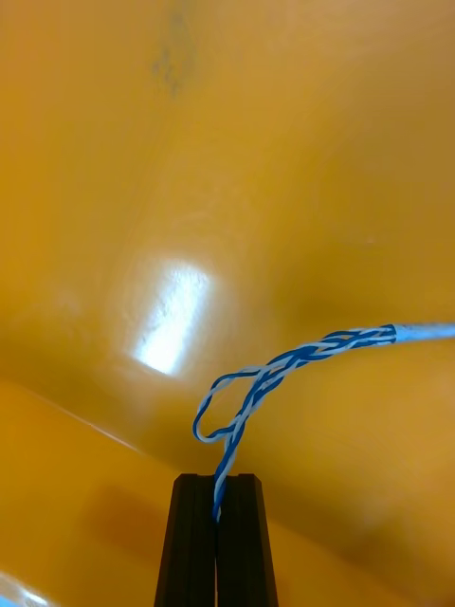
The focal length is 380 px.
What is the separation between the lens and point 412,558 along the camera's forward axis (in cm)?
16.6

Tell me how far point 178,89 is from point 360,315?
0.309 feet

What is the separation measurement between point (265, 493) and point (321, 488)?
26mm

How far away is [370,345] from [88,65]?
132 mm

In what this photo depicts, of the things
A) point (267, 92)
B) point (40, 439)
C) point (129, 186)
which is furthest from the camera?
point (40, 439)

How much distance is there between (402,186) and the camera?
0.110m

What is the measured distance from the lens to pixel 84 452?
0.166 metres

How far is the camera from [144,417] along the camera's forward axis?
0.173 meters

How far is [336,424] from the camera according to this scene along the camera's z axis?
0.487 ft

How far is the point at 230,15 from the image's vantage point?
10.4 cm

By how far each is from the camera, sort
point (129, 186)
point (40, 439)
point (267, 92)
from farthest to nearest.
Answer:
point (40, 439) → point (129, 186) → point (267, 92)

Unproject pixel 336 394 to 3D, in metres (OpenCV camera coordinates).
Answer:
(0.045, 0.035, 0.143)

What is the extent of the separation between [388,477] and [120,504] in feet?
0.365

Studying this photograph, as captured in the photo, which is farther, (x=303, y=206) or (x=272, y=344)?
(x=272, y=344)

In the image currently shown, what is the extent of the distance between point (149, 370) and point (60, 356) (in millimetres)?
44

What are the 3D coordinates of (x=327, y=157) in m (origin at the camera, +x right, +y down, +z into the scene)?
(0.032, -0.044, 0.112)

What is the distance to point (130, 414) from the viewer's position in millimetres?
175

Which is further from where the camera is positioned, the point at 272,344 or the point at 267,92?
the point at 272,344

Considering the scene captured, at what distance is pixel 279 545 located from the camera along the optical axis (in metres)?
0.171

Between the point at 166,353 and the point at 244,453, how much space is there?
0.191 ft

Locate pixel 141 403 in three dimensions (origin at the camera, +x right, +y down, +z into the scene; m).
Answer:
(-0.035, 0.046, 0.170)

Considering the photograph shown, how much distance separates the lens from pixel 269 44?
4.10 inches

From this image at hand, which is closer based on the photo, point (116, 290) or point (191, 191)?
point (191, 191)
